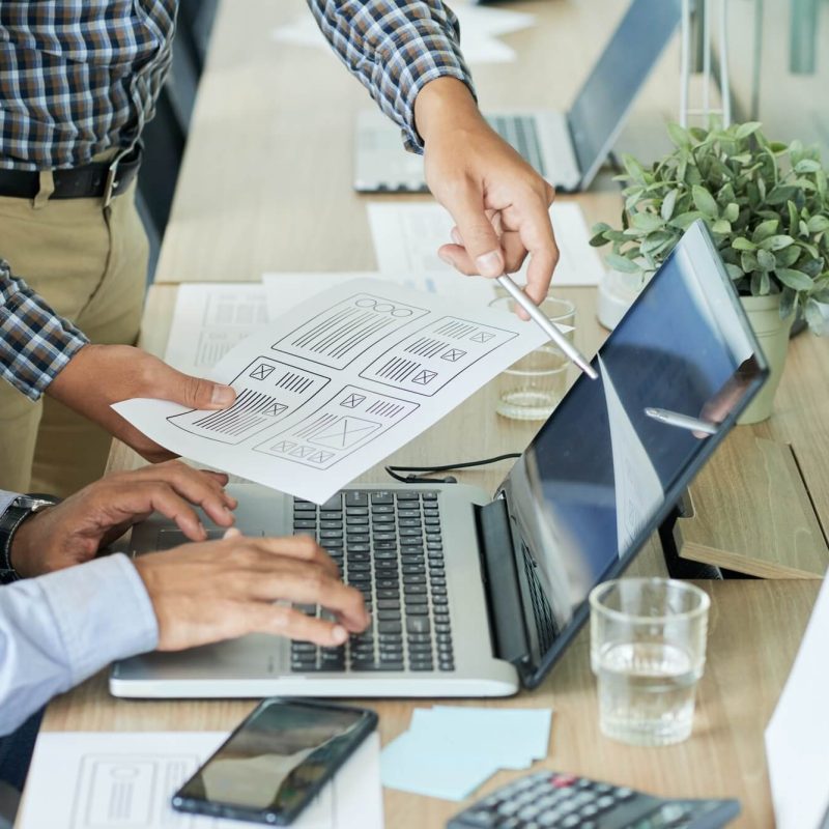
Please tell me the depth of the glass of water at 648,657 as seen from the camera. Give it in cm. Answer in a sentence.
The distance between the lens and the glass of water at 648,657 is 115.4 centimeters.
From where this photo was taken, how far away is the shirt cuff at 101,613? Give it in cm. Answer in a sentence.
In this image, the depth of the shirt cuff at 101,613 is roughly 117.7 centimeters.
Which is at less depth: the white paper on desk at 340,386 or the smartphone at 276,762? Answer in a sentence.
Of the smartphone at 276,762 and the white paper on desk at 340,386, the one nearer the lens is the smartphone.
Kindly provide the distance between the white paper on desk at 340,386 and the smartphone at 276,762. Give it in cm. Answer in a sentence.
The distance of the white paper on desk at 340,386 from the smartphone at 276,762 is about 33.4 centimeters.
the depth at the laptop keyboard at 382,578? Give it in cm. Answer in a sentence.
From the viewpoint of this photo, the laptop keyboard at 382,578 is 128.4 centimeters away.
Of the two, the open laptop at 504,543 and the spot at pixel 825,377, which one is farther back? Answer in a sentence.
Looking at the open laptop at 504,543 and the spot at pixel 825,377, the one further back is the spot at pixel 825,377.
